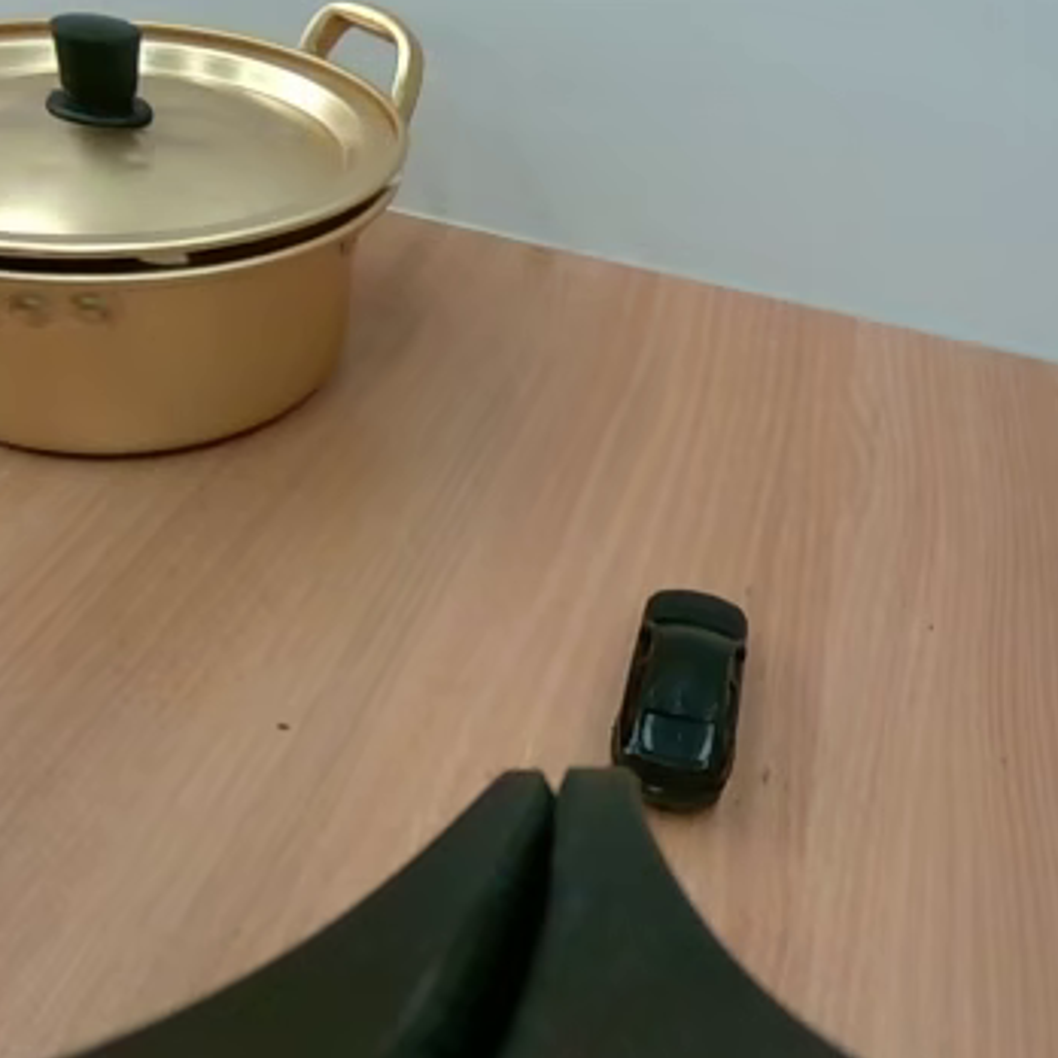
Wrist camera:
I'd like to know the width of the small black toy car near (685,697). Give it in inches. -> About 1.1 in.
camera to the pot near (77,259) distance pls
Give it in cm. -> About 28.1 cm.
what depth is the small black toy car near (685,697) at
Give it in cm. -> About 27.0 cm.
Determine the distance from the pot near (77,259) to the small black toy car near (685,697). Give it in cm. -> About 17.9 cm.
